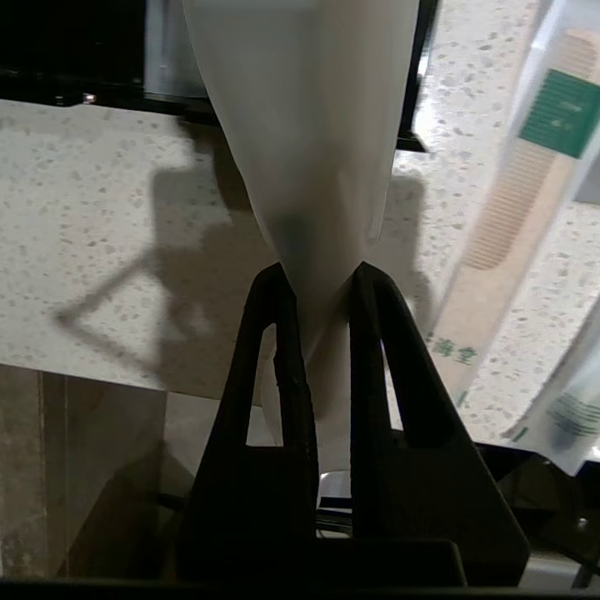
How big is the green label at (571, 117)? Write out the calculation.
Real size ≈ 2.8 cm
Edge pixels: (534, 100), (595, 128)
Apparent size = √((595 - 534)² + (128 - 100)²) = 67 px
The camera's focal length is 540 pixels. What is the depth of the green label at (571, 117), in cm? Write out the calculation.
Distance from the camera = focal length · real size / apparent size = 540 · 2.8 / 67 = 22.6 cm
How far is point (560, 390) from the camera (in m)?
0.257
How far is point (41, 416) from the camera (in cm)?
62.4
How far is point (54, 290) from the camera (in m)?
0.273
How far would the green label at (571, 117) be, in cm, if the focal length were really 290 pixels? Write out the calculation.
Distance from the camera = focal length · real size / apparent size = 290 · 2.8 / 67 = 12.1 cm
